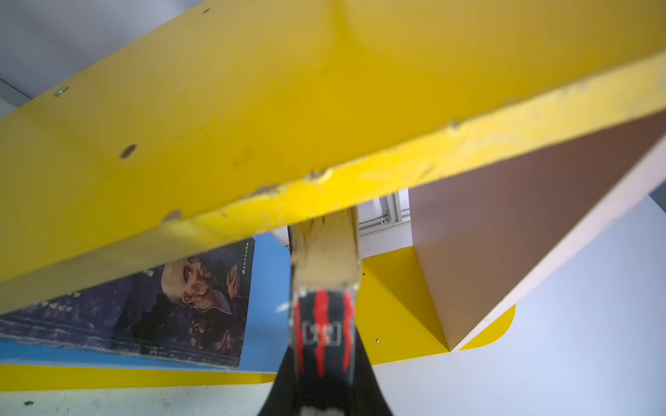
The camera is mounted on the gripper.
When pixel column 235, row 381 and pixel column 110, row 292 are compared by camera distance, the farther is pixel column 235, row 381.
Of the pair pixel column 437, row 347 and pixel column 184, row 163, the one farther out is pixel column 437, row 347.
The camera depth at pixel column 370, row 45 is six centimetres.
Looking through the camera, pixel column 582, row 321 is about forty-nine centimetres away.
distance from pixel column 437, row 347 to pixel column 184, row 163 is roughly fifty centimetres
From the viewpoint of this photo, pixel column 602, row 274 is fifty-one centimetres away.
